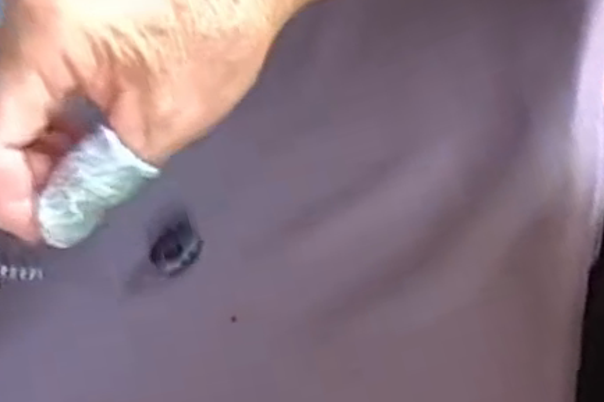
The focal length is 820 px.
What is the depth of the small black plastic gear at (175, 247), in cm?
33.7
